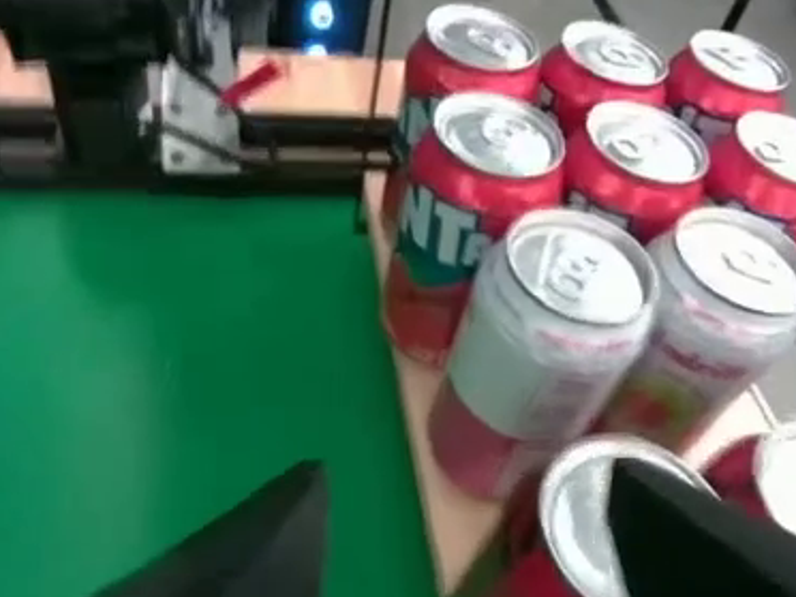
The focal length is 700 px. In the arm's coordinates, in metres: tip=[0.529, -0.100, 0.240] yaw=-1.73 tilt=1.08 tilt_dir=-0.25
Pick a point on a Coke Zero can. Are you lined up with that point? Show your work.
Coke Zero can: pixel (638, 155)
Where the gripper would land if it went straight down: below the image
Error right in the image ≈ 0.090 m
Error up in the image ≈ 0.198 m
Image right, in the arm's axes = (cos(yaw), sin(yaw)) = (cos(-1.73), sin(-1.73)) = (-0.159, -0.987)
Image up, in the arm's axes = (-sin(yaw), cos(yaw)) = (0.987, -0.159)
Move = error right · image right + error up · image up = 0.090 · (-0.159, -0.987) + 0.198 · (0.987, -0.159) = (0.181, -0.120) m
New position = tip + move = (0.529, -0.100) + (0.181, -0.120) = (0.710, -0.220) m
Length of the move = √(0.181² + (-0.120)²) = 0.217 m
Lined up (within 0.02 m)? 0.217 ≥ 0.02, so no
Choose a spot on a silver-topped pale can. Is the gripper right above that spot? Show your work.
Silver-topped pale can: pixel (737, 274)
Where the gripper would land if it went straight down: below the image
Error right in the image ≈ 0.116 m
Error up in the image ≈ 0.134 m
Image right, in the arm's axes = (cos(yaw), sin(yaw)) = (cos(-1.73), sin(-1.73)) = (-0.159, -0.987)
Image up, in the arm's axes = (-sin(yaw), cos(yaw)) = (0.987, -0.159)
Move = error right · image right + error up · image up = 0.116 · (-0.159, -0.987) + 0.134 · (0.987, -0.159) = (0.114, -0.136) m
New position = tip + move = (0.529, -0.100) + (0.114, -0.136) = (0.643, -0.236) m
Length of the move = √(0.114² + (-0.136)²) = 0.177 m
Lined up (within 0.02 m)? 0.177 ≥ 0.02, so no
